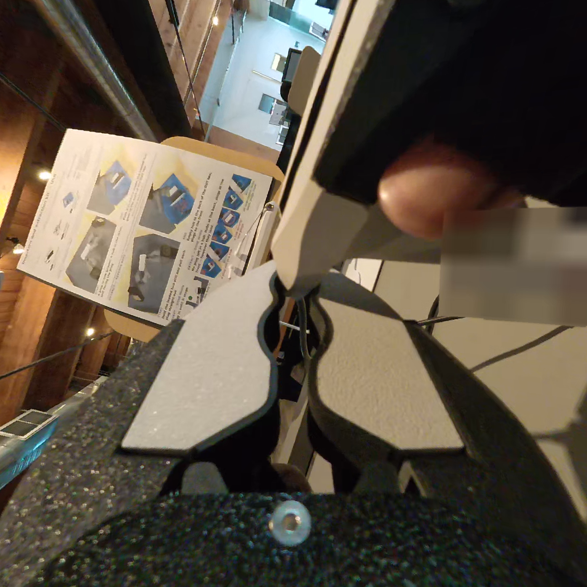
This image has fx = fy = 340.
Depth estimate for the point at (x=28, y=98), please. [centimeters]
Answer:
251.7 centimeters.
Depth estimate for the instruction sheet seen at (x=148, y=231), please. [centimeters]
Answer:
55.6 centimeters.
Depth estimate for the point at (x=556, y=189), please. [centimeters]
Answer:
6.5 centimeters.
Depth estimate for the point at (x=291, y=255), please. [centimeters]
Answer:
9.5 centimeters.
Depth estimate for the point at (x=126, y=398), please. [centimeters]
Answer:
7.3 centimeters.
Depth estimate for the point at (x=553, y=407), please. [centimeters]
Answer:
16.9 centimeters.
